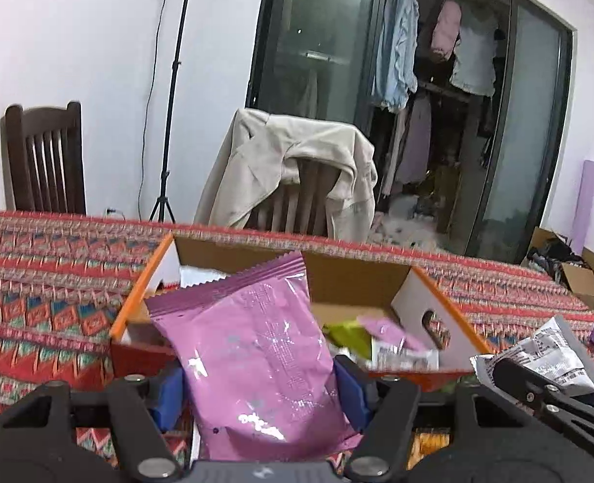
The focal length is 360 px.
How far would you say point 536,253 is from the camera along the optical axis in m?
2.36

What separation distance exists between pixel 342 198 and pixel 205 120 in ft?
3.01

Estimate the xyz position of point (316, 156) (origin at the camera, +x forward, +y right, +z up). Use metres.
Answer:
(1.186, 0.066, 0.282)

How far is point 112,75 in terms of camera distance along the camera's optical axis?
118.6 centimetres

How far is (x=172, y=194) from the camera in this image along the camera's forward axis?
1781 millimetres

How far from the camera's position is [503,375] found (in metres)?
0.18

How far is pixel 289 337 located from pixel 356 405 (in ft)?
0.15

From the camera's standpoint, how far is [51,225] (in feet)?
1.83

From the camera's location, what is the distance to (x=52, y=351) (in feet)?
0.91

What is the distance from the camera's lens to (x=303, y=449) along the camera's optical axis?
0.12m

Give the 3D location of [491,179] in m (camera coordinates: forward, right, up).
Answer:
(2.260, 1.364, 0.454)

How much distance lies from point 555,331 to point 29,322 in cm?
47.2

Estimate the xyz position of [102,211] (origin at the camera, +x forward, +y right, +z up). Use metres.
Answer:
(1.339, -0.790, 0.135)

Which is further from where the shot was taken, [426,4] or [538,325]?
[426,4]

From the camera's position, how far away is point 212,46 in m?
1.61

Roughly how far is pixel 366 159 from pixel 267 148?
0.34 m

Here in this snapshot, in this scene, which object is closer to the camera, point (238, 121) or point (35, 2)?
point (35, 2)

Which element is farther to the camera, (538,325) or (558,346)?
(538,325)

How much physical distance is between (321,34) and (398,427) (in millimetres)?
2166

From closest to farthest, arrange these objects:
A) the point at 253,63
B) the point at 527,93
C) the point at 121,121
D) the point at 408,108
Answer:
1. the point at 121,121
2. the point at 253,63
3. the point at 527,93
4. the point at 408,108

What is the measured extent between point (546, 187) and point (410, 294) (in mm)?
2612

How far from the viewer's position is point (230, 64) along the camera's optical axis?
168.7 centimetres

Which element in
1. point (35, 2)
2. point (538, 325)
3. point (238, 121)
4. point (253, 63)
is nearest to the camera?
point (538, 325)
